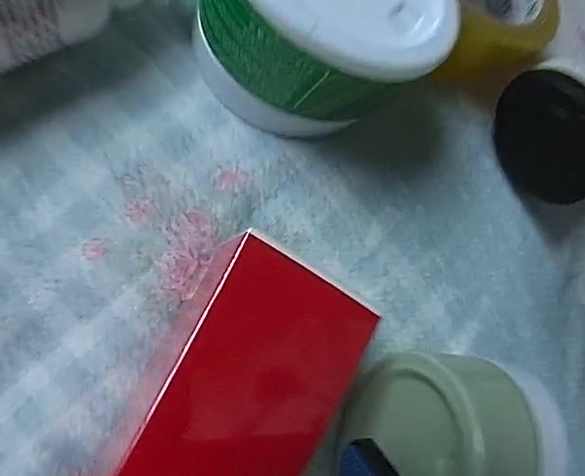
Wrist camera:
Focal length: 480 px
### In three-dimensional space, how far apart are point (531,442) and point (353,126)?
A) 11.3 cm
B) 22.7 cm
A

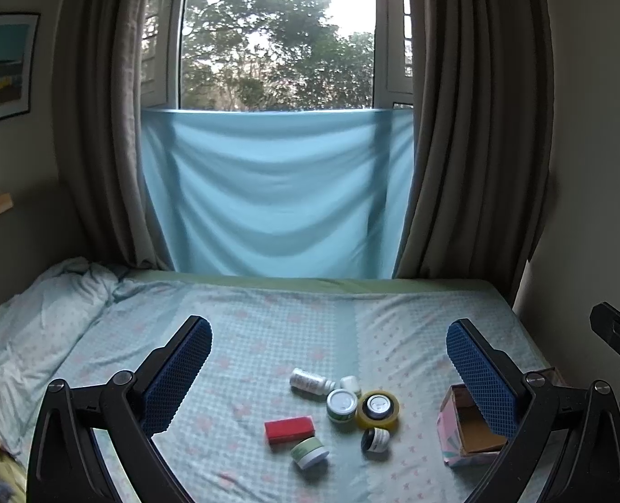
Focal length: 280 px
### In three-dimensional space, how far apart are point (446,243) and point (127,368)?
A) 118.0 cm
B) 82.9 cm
A

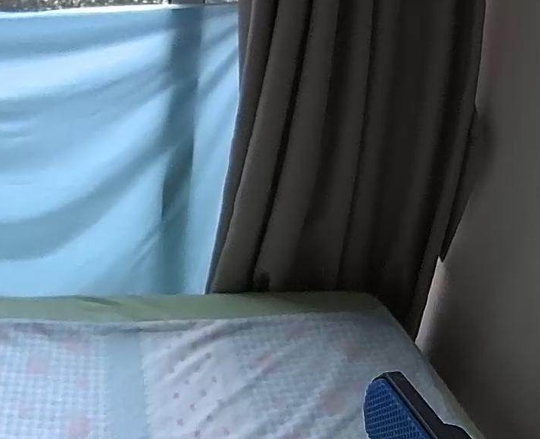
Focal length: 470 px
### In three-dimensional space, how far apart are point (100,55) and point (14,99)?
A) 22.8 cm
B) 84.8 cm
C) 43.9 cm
A

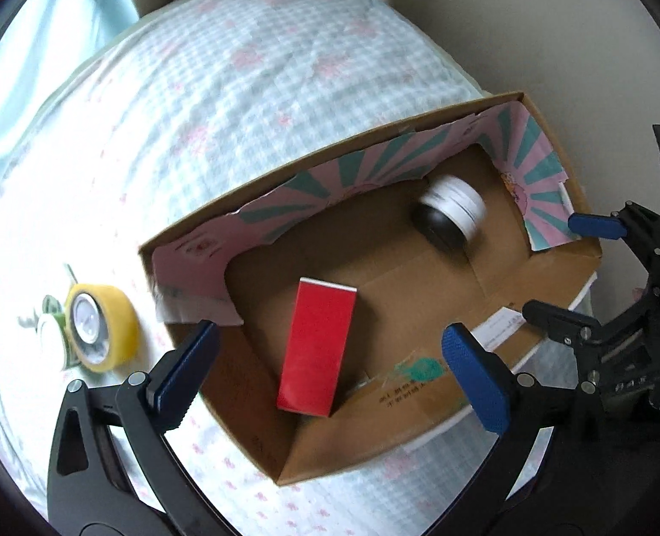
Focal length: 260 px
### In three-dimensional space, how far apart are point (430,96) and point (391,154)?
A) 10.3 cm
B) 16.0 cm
B

